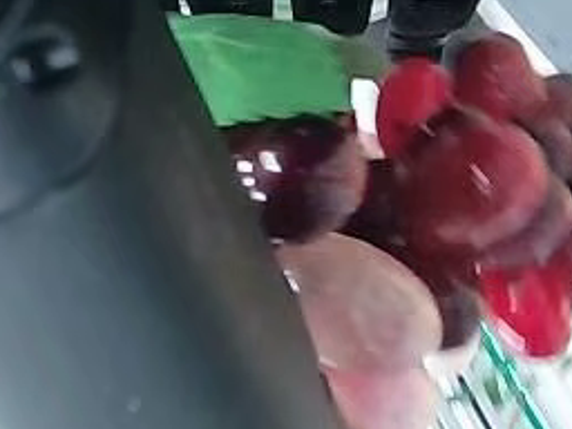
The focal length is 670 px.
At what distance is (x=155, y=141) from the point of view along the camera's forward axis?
58 mm

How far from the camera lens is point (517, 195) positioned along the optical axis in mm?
117

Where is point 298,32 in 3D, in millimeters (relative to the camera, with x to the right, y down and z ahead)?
(2, -30, 108)

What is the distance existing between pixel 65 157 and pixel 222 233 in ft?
0.060

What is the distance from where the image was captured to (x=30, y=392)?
6.2 centimetres

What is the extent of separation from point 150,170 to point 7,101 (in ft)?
0.044

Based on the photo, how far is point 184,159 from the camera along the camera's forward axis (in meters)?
0.062

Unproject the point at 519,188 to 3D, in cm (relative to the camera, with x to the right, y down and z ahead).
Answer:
(4.0, -0.5, 11.8)

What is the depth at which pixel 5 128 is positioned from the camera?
0.167ft

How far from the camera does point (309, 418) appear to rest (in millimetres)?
79

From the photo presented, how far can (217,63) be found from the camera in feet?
0.344

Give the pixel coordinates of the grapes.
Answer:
[517, 173]

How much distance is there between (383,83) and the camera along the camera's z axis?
127mm

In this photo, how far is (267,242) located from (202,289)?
1.2 cm
